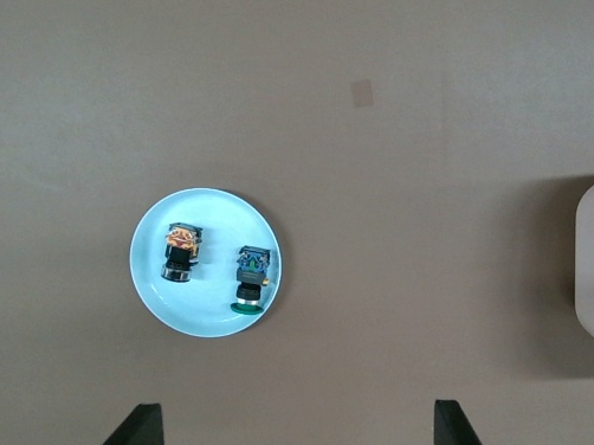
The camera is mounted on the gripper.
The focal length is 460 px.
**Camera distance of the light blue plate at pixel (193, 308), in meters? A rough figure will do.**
0.57

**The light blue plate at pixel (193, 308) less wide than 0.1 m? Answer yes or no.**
No.

